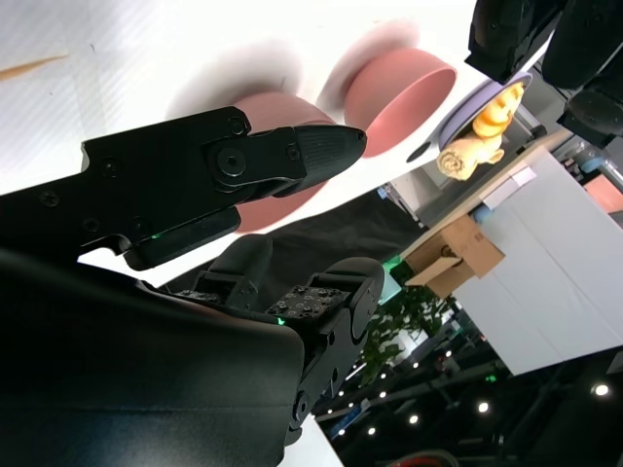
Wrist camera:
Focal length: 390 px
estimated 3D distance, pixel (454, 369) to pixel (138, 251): 565 cm
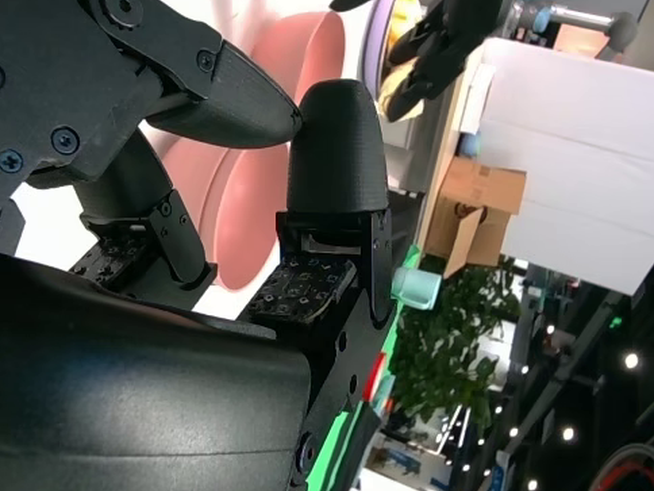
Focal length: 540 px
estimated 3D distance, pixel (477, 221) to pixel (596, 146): 52 cm
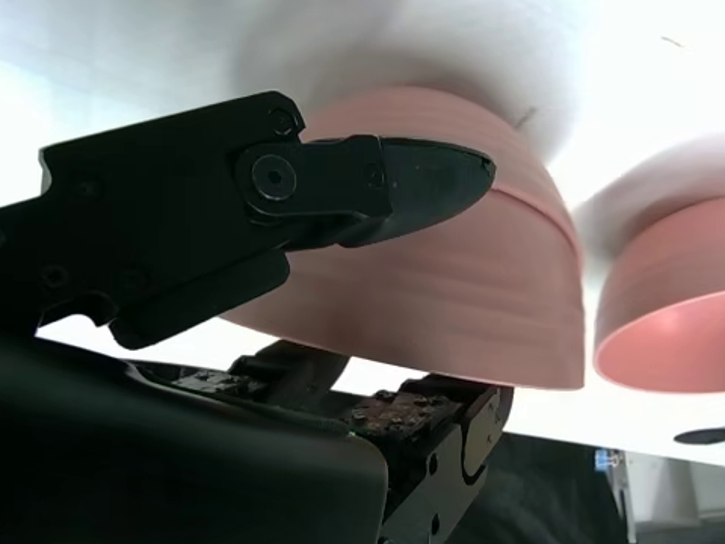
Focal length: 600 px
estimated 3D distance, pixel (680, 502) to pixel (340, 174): 169 cm
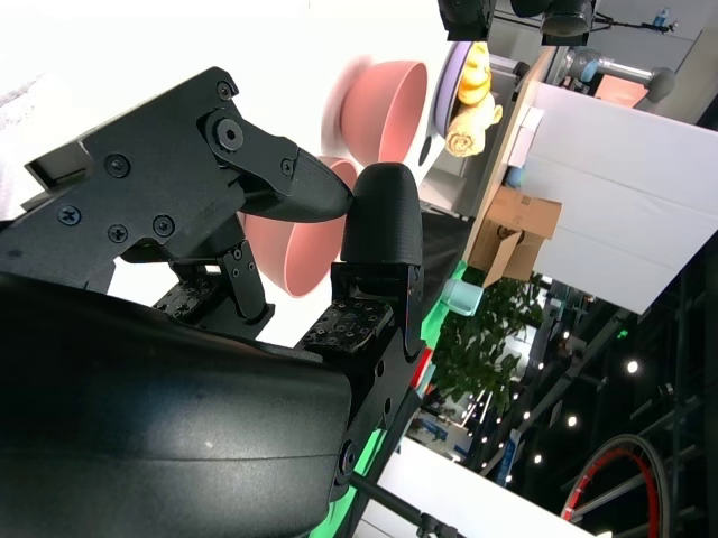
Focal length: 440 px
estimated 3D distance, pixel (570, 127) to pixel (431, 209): 106 cm
